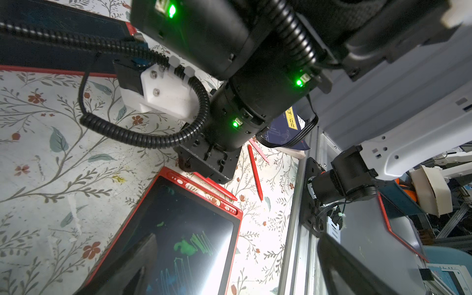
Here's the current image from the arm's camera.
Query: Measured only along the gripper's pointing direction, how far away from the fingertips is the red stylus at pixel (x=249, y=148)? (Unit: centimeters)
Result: 25.5
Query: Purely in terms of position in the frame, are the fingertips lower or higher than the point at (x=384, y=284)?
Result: Higher
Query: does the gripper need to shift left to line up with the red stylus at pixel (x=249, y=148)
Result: No
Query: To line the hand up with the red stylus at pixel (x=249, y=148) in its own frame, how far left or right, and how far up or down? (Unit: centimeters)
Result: right: 3.1 / down: 7.5
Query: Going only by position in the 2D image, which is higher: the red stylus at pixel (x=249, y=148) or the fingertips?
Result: The red stylus at pixel (x=249, y=148)
